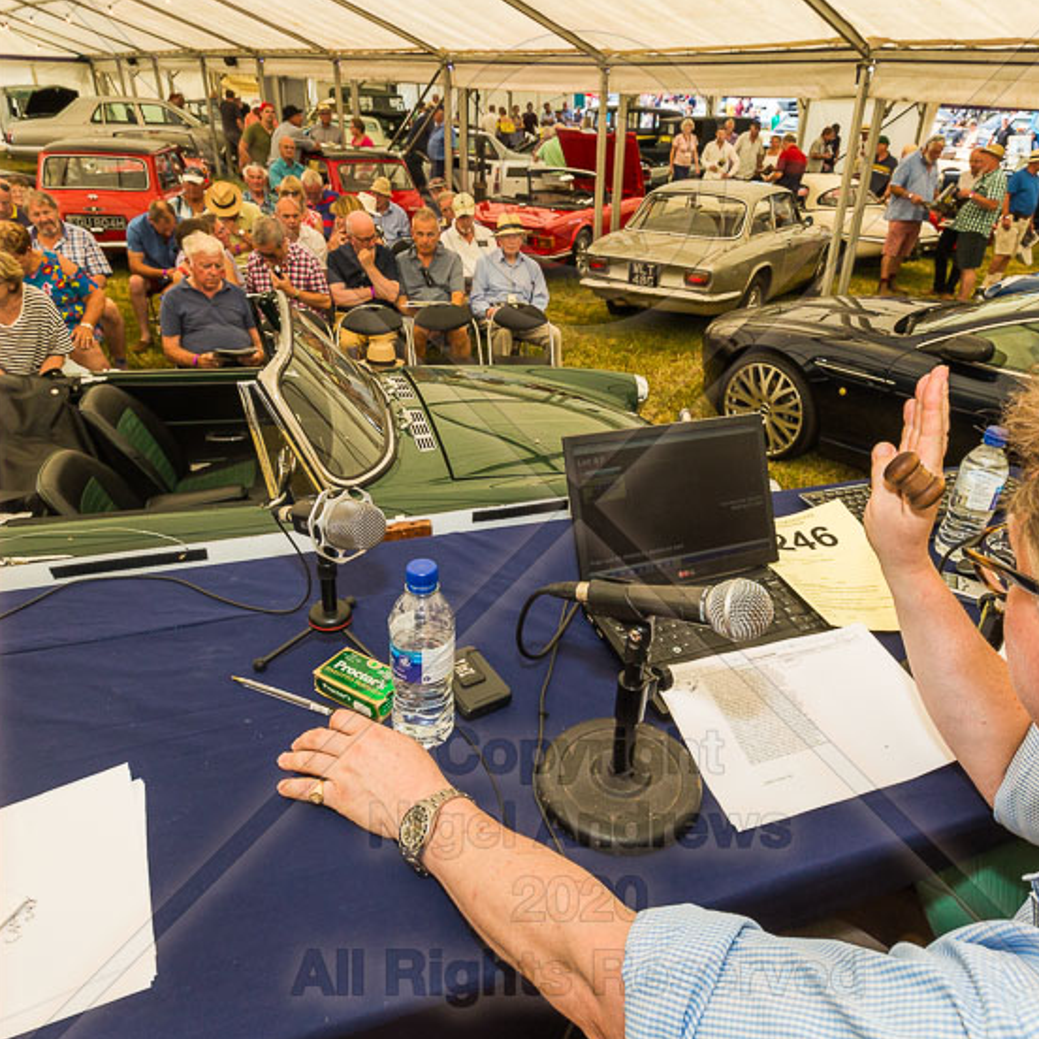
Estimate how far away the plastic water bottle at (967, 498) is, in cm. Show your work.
Edge pixels: (994, 425), (944, 556)
Real span across the view ≈ 42.5 cm
Apparent span = √((994 - 944)² + (556 - 425)²) = 140 px
Focal length ≈ 730 px
Depth = focal length · real span / apparent span = 730 · 42.5 / 140 = 221.6 cm
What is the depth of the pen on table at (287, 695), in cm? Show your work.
Edge pixels: (231, 678), (332, 713)
Real span across the view ≈ 21.0 cm
Apparent span = √((332 - 231)² + (713 - 678)²) = 107 px
Depth = focal length · real span / apparent span = 730 · 21.0 / 107 = 143.3 cm
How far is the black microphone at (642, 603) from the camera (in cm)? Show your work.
Edge pixels: (521, 611), (774, 610)
Real span across the view ≈ 36.9 cm
Apparent span = √((774 - 521)² + (611 - 610)²) = 253 px
Depth = focal length · real span / apparent span = 730 · 36.9 / 253 = 106.5 cm
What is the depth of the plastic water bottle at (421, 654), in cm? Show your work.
Edge pixels: (423, 558), (423, 747)
Real span across the view ≈ 34.6 cm
Apparent span = 747 - 558 = 189 px
Depth = focal length · real span / apparent span = 730 · 34.6 / 189 = 133.6 cm
